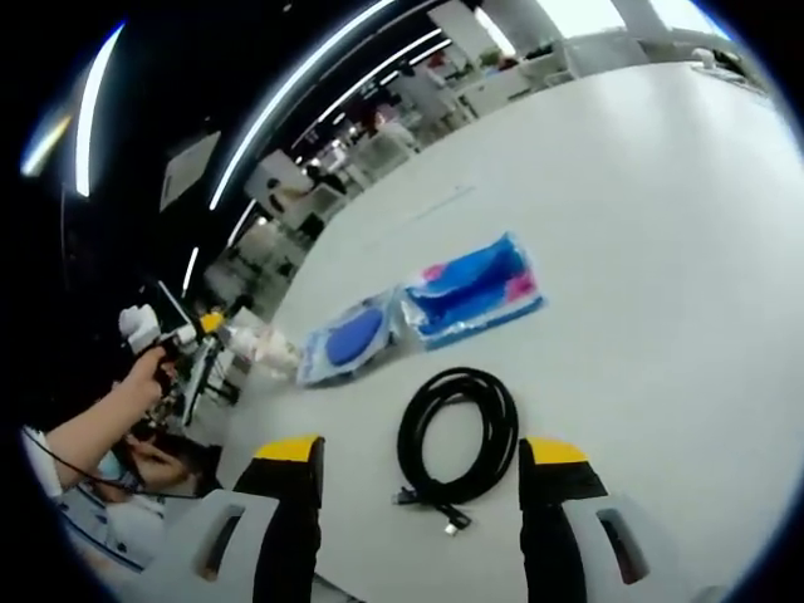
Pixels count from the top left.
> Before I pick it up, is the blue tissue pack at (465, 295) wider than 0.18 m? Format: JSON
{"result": false}
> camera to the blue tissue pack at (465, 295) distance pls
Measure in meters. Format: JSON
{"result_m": 0.257}
